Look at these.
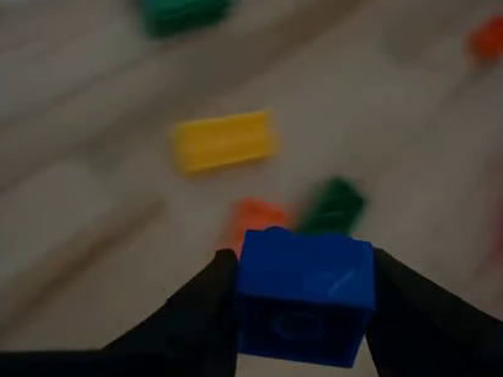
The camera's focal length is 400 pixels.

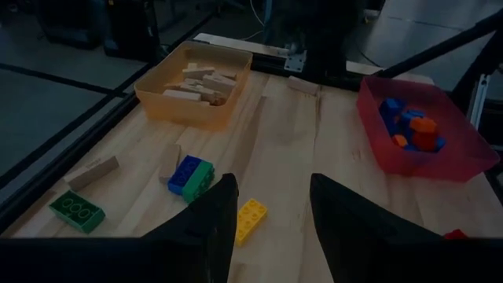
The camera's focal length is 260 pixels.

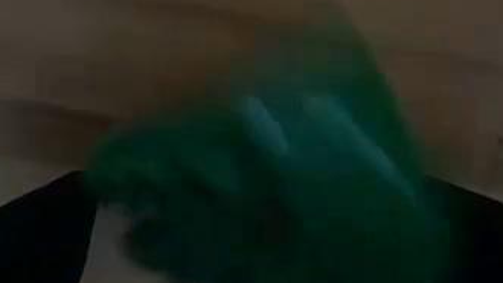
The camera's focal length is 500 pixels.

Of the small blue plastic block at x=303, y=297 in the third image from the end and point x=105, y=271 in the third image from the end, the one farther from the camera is point x=105, y=271 in the third image from the end.
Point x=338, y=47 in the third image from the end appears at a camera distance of 33.7 centimeters.
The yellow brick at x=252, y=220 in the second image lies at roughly 35.5 centimeters from the camera.
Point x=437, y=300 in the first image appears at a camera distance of 7.3 centimeters.
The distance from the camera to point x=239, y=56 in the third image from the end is 30.3 centimeters.
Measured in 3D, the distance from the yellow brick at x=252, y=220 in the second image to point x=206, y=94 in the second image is 29.9 centimeters.
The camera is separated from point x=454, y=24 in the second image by 365.0 centimeters.
